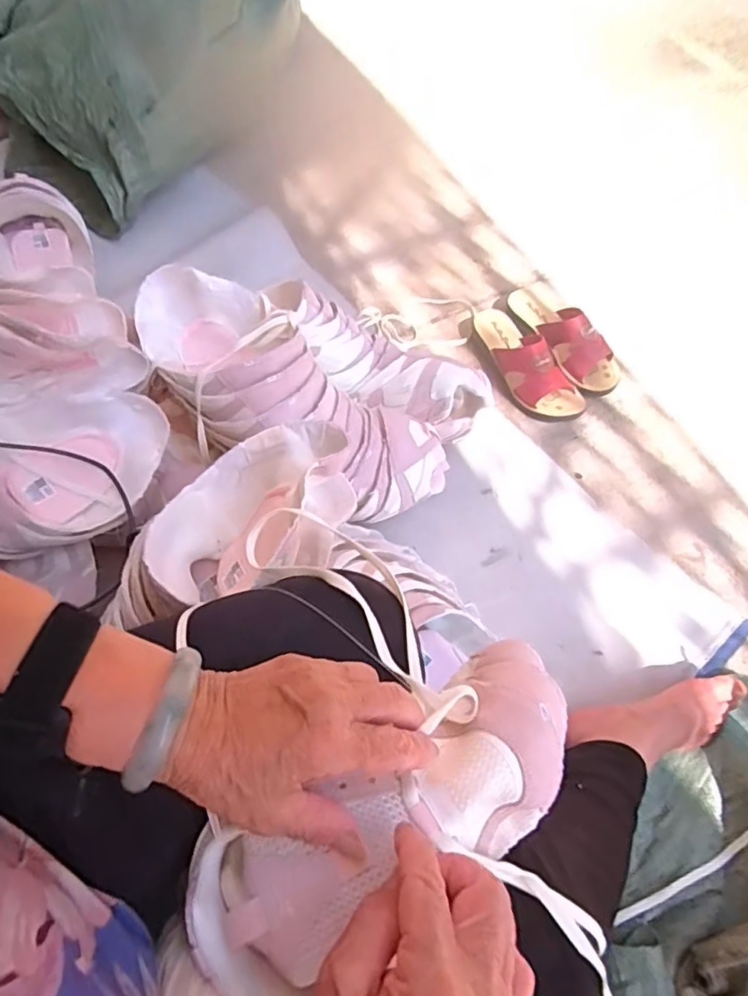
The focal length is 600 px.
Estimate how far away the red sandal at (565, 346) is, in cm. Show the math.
Edges: (523, 286), (615, 388)
Real size ≈ 21.6 cm
Size in the image = √((615 - 523)² + (388 - 286)²) = 137 px
Depth = focal length · real size / size in the image = 600 · 21.6 / 137 = 94.6 cm
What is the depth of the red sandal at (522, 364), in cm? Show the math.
Edges: (486, 309), (563, 420)
Real size ≈ 20.6 cm
Size in the image = √((563 - 486)² + (420 - 309)²) = 135 px
Depth = focal length · real size / size in the image = 600 · 20.6 / 135 = 91.6 cm
